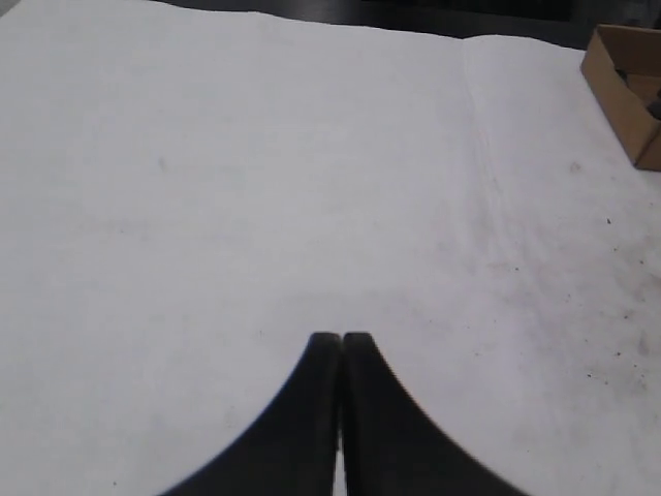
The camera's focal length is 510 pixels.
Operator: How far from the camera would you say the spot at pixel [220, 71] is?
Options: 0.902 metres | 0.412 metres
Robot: 0.412 metres
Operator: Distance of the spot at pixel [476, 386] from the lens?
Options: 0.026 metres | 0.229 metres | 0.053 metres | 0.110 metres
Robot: 0.229 metres
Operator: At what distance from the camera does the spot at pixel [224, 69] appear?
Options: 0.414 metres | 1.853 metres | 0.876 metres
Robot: 0.414 metres
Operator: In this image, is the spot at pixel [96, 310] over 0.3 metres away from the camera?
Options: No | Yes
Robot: No
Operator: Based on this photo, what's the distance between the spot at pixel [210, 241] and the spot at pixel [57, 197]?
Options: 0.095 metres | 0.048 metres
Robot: 0.095 metres
